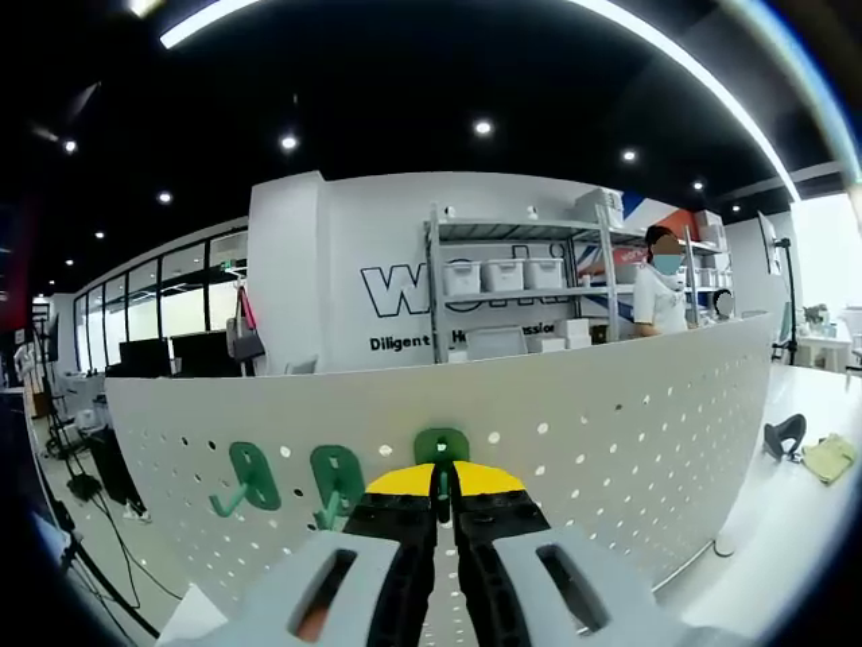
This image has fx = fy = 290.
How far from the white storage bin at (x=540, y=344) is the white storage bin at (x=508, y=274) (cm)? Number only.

65.5

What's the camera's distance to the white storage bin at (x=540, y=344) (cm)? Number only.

224.1

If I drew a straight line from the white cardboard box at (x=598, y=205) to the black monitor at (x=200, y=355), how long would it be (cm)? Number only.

452.2

